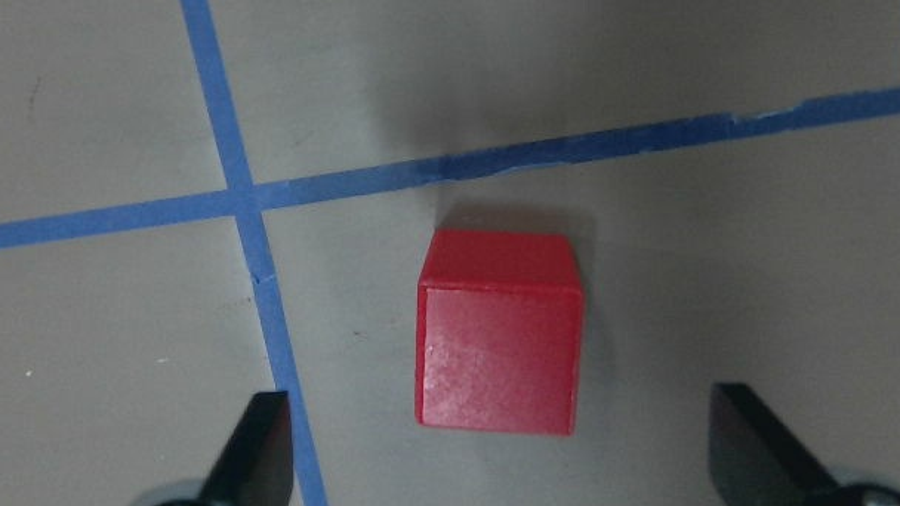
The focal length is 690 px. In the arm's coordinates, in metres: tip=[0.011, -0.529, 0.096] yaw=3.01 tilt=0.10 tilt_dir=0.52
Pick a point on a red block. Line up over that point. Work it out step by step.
Red block: pixel (499, 335)
Spot straight below the gripper: (496, 325)
Error right in the image ≈ 0.001 m
Error up in the image ≈ -0.003 m
Image right, in the arm's axes = (cos(yaw), sin(yaw)) = (cos(3.01), sin(3.01)) = (-0.991, 0.131)
Image up, in the arm's axes = (-sin(yaw), cos(yaw)) = (-0.131, -0.991)
Move = error right × image right + error up × image up = 0.001 × (-0.991, 0.131) + (-0.003) × (-0.131, -0.991) = (-0.001, 0.003) m
New position = tip + move = (0.011, -0.529) + (-0.001, 0.003) = (0.010, -0.526) m
Distance to move = √((-0.001)² + 0.003²) = 0.003 m
Lined up before the move (within 0.02 m)? 0.003 < 0.02, so yes
